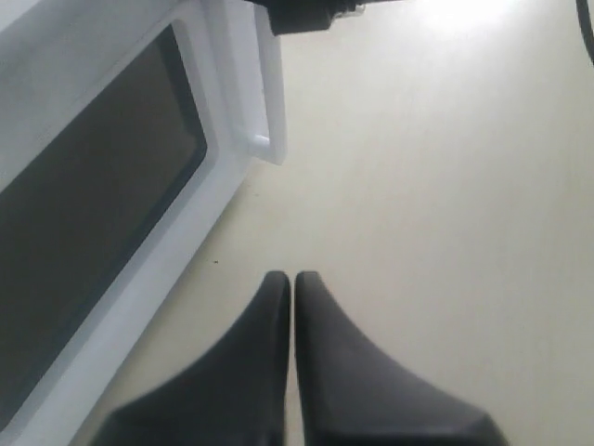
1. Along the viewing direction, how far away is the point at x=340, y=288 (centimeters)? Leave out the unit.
37.1
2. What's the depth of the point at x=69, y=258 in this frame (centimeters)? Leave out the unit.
26.9
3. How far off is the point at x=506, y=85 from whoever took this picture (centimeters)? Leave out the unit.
48.9
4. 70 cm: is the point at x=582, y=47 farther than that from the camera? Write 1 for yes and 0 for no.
0
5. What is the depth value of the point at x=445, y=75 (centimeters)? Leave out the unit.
50.4
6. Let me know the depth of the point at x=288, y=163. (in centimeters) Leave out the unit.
44.9
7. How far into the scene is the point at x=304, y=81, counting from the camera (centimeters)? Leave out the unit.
51.5
